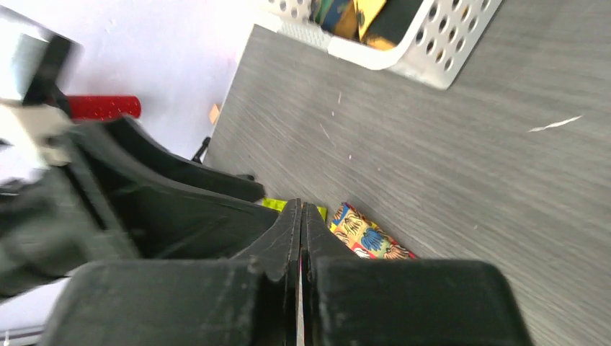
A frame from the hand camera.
Input: Measure how much further back the spot at pixel 161,38 is relative to the spot at pixel 386,195.
A) 16.9 in B) 33.5 in C) 66.4 in D) 8.5 in
Output: D
Input: Measure how much further back the spot at pixel 40,323 is relative to the spot at pixel 503,145.
A) 15.5 in B) 10.1 in C) 6.6 in
Output: A
Input: Measure how much further back the spot at pixel 208,134 is relative to the spot at pixel 182,277.
A) 11.1 in B) 47.3 in C) 22.9 in D) 97.5 in
Output: C
Input: I'd like the distance from the camera to the spot at pixel 92,277.
Output: 1.3 in
Input: What's the 3D distance the spot at pixel 182,277 to the spot at pixel 40,323?
A) 104.6 in B) 58.0 in C) 188.6 in D) 32.2 in
Output: D
